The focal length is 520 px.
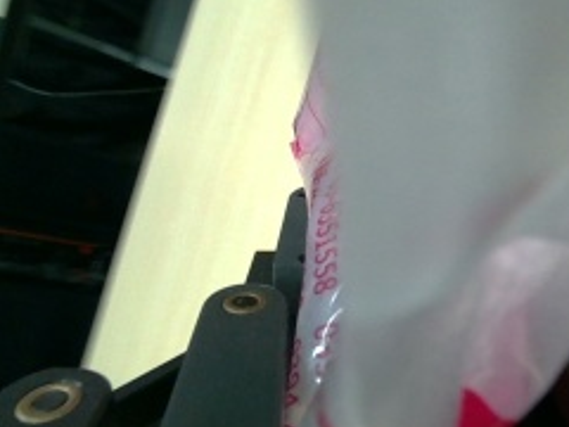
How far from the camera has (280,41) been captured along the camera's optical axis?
0.313 m

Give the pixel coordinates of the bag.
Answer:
(463, 179)

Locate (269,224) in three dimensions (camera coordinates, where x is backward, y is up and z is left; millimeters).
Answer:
(-288, -6, 8)

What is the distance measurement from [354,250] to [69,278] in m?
1.553

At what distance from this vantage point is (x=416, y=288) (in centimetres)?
7.3

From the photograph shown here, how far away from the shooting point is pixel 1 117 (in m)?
1.150

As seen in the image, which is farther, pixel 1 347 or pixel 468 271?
pixel 1 347

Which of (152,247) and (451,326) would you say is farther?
(152,247)

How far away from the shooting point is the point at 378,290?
7.6 centimetres

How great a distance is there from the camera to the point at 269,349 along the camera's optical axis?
0.222 feet

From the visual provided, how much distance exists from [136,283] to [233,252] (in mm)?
176

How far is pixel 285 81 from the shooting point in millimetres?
299

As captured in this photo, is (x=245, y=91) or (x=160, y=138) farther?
(x=160, y=138)

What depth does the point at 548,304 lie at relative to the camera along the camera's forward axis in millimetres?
64

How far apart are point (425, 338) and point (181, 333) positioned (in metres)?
0.314

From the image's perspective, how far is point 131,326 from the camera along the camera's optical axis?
453mm

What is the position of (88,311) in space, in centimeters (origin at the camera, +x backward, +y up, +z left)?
(-150.0, -27.5, 53.7)
